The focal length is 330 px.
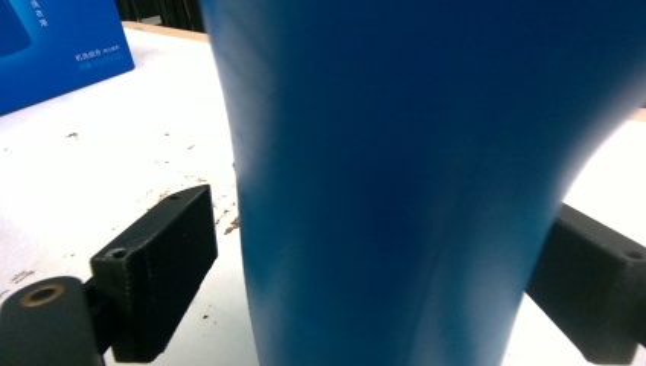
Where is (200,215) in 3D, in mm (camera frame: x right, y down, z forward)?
(-32, 9, 88)

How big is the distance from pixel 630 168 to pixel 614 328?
0.239 metres

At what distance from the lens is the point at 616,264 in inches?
2.44

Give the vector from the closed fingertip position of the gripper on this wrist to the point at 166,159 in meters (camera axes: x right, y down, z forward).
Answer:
(-0.122, -0.023, 0.128)

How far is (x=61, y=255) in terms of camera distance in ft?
0.560

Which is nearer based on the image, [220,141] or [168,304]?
[168,304]

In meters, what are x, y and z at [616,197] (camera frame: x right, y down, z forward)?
(0.188, 0.010, 0.210)

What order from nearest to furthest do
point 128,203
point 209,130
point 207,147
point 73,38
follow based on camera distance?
point 128,203 → point 207,147 → point 209,130 → point 73,38

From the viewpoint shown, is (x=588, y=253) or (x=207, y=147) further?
(x=207, y=147)

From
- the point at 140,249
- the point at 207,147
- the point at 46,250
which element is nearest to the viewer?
the point at 140,249

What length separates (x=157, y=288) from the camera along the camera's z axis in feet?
0.221

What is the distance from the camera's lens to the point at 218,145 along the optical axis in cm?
25.4

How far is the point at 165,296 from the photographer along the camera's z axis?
0.070 metres

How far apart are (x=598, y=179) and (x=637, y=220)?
0.128 ft

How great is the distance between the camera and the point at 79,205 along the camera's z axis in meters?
0.201

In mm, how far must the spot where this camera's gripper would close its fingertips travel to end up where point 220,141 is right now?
176

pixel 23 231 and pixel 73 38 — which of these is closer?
pixel 23 231

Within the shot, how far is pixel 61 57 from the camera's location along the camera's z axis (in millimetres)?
315

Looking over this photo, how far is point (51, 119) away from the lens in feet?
0.940

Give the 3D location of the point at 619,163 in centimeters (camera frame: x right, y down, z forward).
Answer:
(21.6, -1.4, 23.9)

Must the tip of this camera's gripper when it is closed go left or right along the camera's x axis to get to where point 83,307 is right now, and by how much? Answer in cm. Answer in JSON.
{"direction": "left", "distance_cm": 4.7}

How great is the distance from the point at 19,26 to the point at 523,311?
42.0 cm

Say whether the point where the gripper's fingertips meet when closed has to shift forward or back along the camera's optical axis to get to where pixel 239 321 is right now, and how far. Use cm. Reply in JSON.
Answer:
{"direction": "forward", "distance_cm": 3.1}

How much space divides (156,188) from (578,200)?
0.269 metres

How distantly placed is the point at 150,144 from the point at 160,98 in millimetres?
86

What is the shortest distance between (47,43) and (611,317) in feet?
1.375

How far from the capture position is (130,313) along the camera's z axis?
0.061 meters
